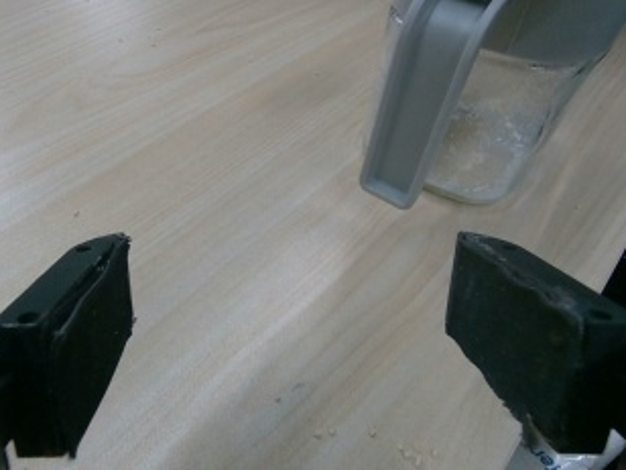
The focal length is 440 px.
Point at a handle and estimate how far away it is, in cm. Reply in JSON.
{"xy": [452, 13], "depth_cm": 12.6}
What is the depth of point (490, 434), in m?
0.13
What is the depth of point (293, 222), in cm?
18.8
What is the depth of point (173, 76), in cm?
26.0
